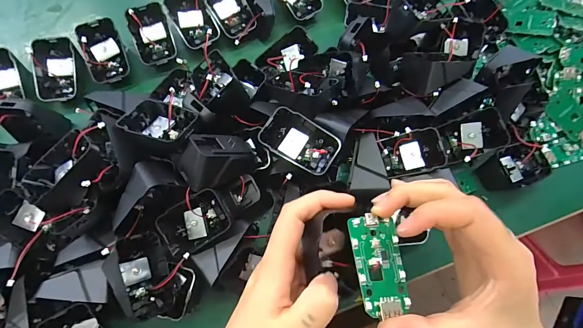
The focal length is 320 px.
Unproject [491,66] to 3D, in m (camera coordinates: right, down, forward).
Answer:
(0.216, -0.105, 0.344)

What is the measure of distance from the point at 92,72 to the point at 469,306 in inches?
16.59

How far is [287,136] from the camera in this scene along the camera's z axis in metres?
0.305

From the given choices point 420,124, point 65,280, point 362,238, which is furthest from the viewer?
point 420,124

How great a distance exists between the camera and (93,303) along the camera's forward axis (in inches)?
10.81

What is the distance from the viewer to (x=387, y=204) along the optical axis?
0.210m

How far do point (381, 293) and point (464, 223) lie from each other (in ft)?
0.210

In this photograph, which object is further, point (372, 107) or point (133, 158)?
point (372, 107)

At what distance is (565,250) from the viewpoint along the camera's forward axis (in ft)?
3.427

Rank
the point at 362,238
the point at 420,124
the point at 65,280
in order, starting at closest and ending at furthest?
1. the point at 362,238
2. the point at 65,280
3. the point at 420,124

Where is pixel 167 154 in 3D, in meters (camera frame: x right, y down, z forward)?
(-0.119, -0.009, 0.305)

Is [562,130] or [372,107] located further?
[562,130]

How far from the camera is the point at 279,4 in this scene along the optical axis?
0.424 m

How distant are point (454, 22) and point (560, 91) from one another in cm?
15.1

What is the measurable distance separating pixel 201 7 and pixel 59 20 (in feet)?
0.658

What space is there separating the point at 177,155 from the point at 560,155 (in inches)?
16.64

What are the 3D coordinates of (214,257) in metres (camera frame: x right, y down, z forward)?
(-0.070, 0.085, 0.289)

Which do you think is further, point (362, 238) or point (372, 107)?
point (372, 107)

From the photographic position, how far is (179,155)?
29.7 cm

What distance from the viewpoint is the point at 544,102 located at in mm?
355

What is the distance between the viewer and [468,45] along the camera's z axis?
14.92 inches

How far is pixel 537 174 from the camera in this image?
34.0cm

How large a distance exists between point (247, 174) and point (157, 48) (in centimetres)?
20.5
